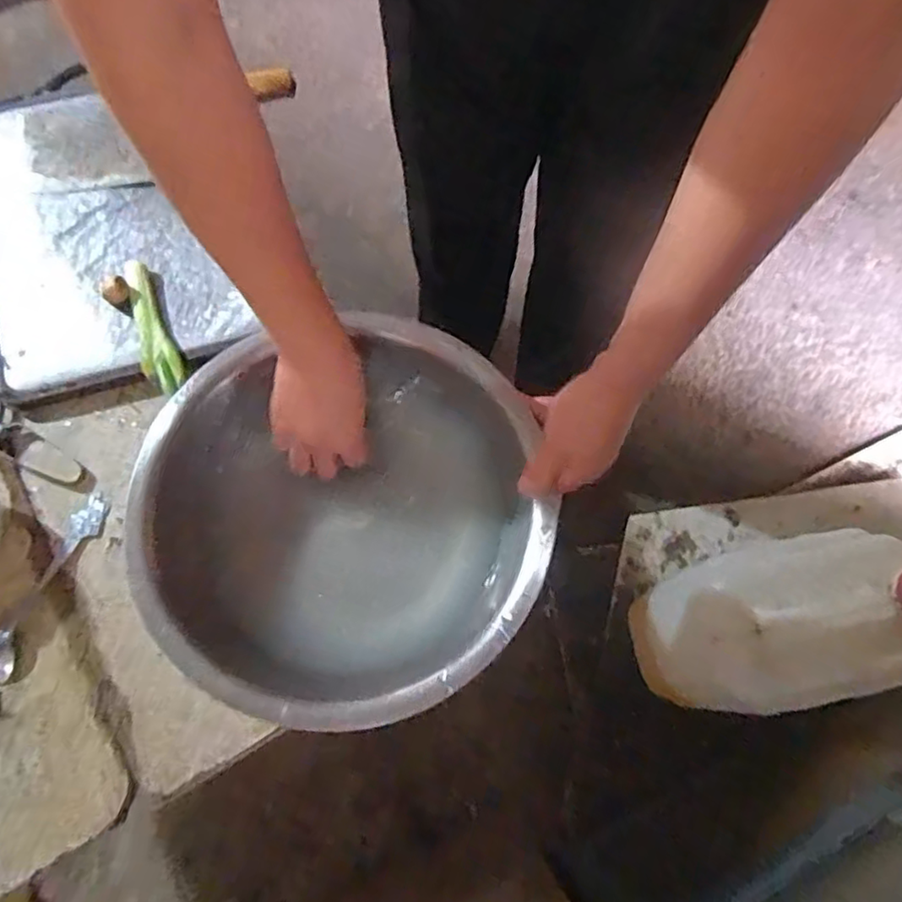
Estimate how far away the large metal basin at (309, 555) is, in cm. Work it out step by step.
Edges: (123, 522), (557, 522)
Real size ~ 35.5 cm
Size in the image = 557 - 123 = 434 px
Focal length ~ 630 px
Distance from the camera = focal length * real size / size in the image = 630 * 35.5 / 434 = 51.5 cm
